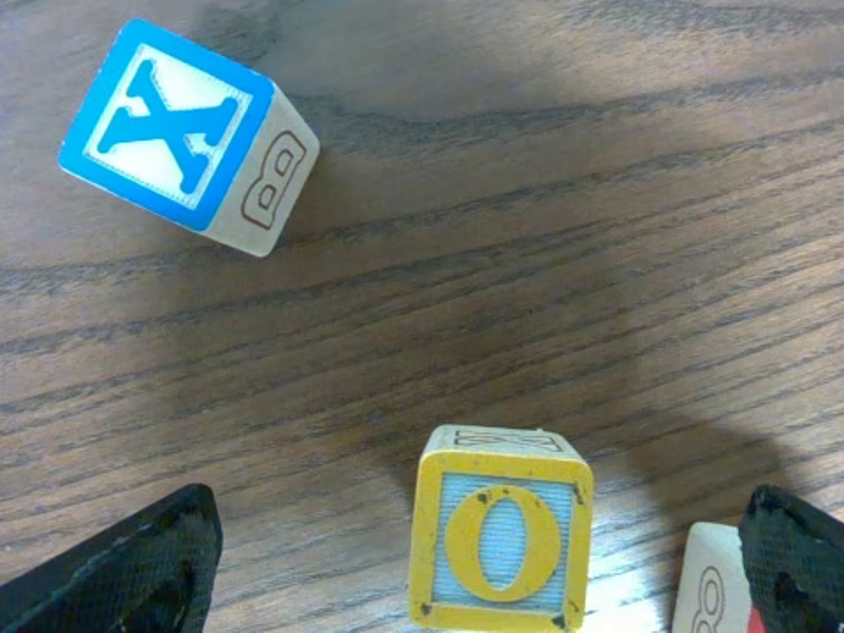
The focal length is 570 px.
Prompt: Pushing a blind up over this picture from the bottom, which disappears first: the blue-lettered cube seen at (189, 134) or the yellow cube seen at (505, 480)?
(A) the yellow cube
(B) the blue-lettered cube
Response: A

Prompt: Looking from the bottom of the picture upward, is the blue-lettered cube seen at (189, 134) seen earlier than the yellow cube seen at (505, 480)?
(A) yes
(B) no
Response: B

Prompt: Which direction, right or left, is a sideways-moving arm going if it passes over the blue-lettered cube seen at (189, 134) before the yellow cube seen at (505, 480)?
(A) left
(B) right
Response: B

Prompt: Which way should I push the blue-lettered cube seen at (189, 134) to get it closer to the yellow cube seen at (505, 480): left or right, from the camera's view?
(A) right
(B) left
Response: A

